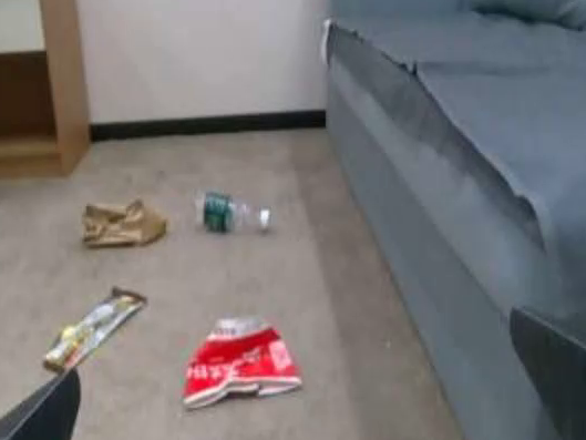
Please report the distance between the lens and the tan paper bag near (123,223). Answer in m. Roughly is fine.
1.14 m.
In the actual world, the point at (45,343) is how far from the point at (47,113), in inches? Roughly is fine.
40 in.
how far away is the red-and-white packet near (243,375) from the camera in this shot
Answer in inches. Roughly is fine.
30 in.
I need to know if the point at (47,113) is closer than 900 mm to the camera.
No.
